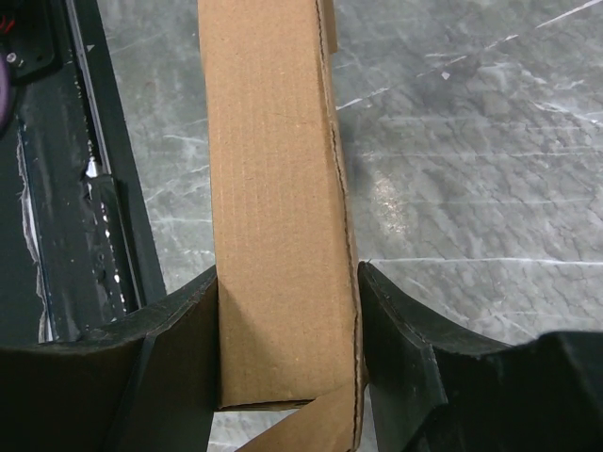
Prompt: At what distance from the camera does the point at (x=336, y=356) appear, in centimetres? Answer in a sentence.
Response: I'd estimate 11.2 cm.

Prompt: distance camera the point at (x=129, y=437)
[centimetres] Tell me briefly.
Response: About 6.8 cm from the camera.

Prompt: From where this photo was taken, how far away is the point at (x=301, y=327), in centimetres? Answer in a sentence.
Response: The depth is 11.4 cm.

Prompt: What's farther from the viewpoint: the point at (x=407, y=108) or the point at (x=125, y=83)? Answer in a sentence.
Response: The point at (x=125, y=83) sits farther back.

